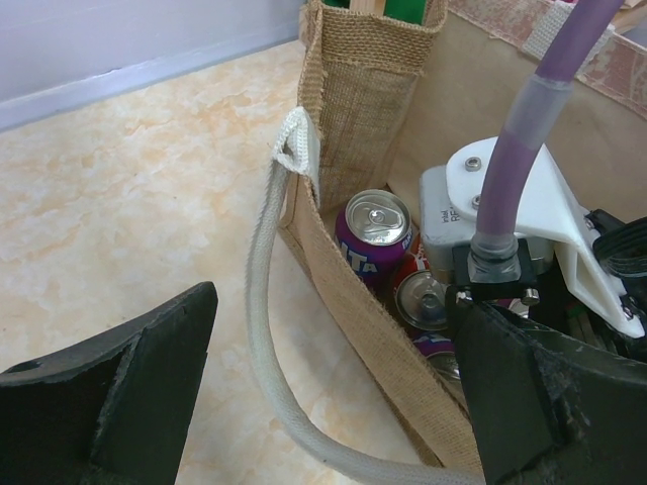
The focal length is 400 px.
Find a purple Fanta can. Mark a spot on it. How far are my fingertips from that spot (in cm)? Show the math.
Where the fingertips would meet: pixel (331, 294), depth ≈ 14.9 cm
Purple Fanta can: pixel (374, 224), depth ≈ 31.7 cm
Forward = object depth - fingertip depth = 31.7 - 14.9 = 16.8 cm
Right of the fingertips ≈ 3.6 cm
Down from the fingertips ≈ -3.4 cm
Distance = √(forward² + right² + down²) = √(16.8² + 3.6² + (-3.4)²) = 17.5 cm
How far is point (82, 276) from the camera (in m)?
0.39
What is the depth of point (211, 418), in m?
0.34
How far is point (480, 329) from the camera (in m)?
0.12
